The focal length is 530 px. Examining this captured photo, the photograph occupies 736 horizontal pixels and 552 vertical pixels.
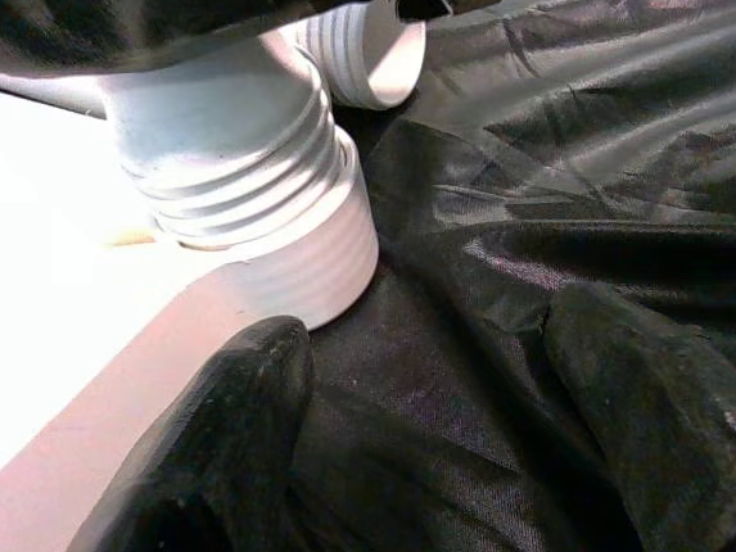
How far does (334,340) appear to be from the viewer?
128mm

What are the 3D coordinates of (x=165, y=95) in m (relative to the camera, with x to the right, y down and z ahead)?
(-0.034, -0.030, 0.088)

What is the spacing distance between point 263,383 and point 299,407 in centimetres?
1.7

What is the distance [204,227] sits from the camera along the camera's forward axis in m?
0.101

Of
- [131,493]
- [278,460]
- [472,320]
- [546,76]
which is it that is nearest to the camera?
[131,493]

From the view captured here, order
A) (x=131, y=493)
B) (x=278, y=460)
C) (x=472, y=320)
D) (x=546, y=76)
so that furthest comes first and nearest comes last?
(x=546, y=76) > (x=472, y=320) > (x=278, y=460) > (x=131, y=493)

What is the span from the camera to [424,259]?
130mm

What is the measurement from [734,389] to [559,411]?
0.129 feet

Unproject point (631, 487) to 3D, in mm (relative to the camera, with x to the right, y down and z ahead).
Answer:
(38, 30, 74)

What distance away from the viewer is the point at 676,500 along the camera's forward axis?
6.4 centimetres

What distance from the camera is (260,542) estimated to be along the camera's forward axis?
0.072 metres

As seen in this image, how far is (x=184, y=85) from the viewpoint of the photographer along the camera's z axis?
87mm

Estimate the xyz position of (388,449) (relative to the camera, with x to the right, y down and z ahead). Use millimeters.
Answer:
(4, 35, 106)

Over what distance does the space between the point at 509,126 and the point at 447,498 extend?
11.3 centimetres

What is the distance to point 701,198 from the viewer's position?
0.126m

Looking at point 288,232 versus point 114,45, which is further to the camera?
point 288,232

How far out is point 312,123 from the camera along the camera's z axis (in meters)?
0.100

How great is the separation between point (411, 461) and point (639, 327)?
5.1cm

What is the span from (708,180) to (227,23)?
0.121m

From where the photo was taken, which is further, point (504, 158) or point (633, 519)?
point (504, 158)

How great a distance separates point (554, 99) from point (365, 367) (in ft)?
0.349

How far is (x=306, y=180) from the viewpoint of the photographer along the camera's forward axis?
10.1cm

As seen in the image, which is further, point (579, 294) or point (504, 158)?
point (504, 158)
